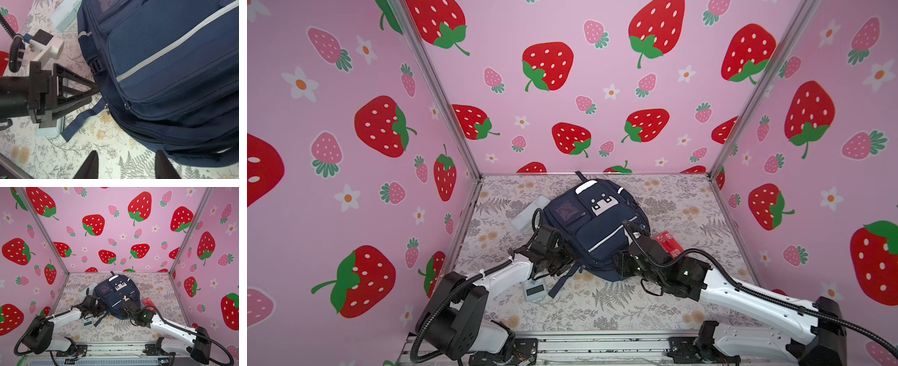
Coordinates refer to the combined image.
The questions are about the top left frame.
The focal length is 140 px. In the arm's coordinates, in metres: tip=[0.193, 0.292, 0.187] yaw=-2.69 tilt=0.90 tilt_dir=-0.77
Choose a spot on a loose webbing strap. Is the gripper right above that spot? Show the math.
Loose webbing strap: at (80, 122)
Where the gripper would land: (156, 146)
Gap right in the image: about -0.175 m
Gap up in the image: about 0.040 m
Image right, in the arm's axes = (cos(yaw), sin(yaw)) = (cos(-2.69), sin(-2.69)) = (-0.900, -0.436)
Image up, in the arm's axes = (-sin(yaw), cos(yaw)) = (0.436, -0.900)
Move = gap right * image right + gap up * image up = -0.175 * (-0.900, -0.436) + 0.040 * (0.436, -0.900) = (0.175, 0.040) m
New position = tip + move = (0.193, 0.292) + (0.175, 0.040) = (0.368, 0.332) m
Distance to move = sqrt(0.175^2 + 0.040^2) = 0.180 m
Lined up (within 0.02 m)? 0.180 >= 0.02, so no
